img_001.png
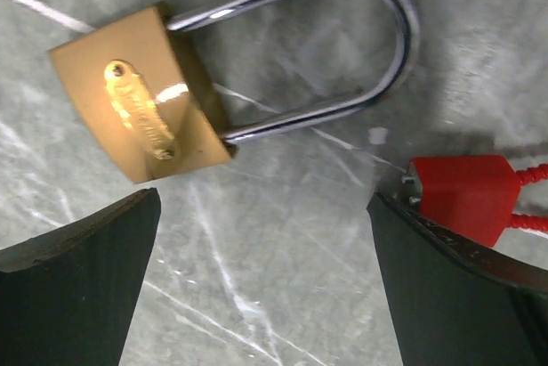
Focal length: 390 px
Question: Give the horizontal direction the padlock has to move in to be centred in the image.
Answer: right

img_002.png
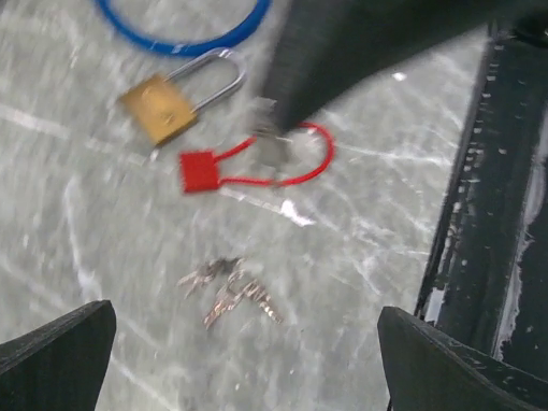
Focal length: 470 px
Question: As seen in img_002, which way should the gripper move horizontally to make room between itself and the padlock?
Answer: right

